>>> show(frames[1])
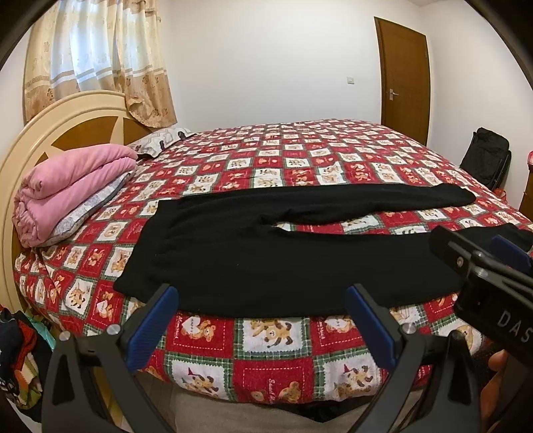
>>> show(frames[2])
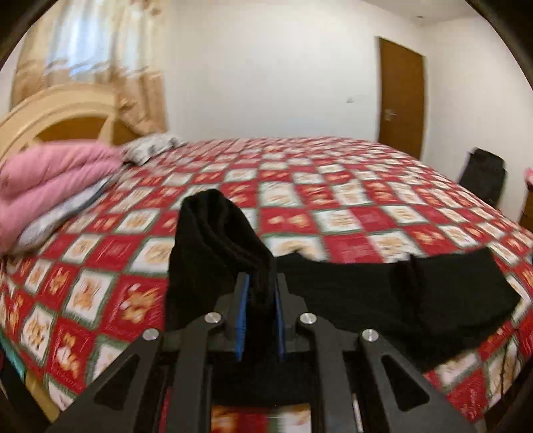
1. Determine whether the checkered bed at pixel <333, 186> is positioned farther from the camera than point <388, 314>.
Yes
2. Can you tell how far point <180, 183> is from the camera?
Approximately 53.8 centimetres
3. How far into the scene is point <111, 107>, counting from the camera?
Approximately 85.1 centimetres
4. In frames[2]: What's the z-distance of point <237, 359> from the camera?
Approximately 6.4 centimetres
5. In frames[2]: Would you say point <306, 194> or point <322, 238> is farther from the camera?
Point <306, 194>
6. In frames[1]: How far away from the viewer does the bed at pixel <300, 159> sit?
Approximately 67.1 centimetres
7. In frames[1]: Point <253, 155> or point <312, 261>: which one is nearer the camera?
Point <312, 261>
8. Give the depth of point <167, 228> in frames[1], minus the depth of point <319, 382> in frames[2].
33.5 centimetres
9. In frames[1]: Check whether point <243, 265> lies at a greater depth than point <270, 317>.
Yes
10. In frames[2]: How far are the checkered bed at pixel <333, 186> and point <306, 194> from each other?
Approximately 10.1 centimetres
